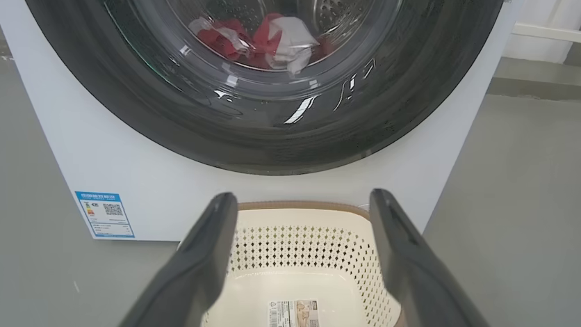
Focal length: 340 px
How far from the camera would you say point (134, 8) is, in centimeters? 39.5 cm
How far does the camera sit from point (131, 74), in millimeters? 405 mm
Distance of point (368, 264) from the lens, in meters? 0.549 m
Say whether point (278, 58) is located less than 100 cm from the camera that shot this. yes
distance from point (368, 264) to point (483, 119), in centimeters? 85.0 cm
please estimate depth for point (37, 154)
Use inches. 33.2 in
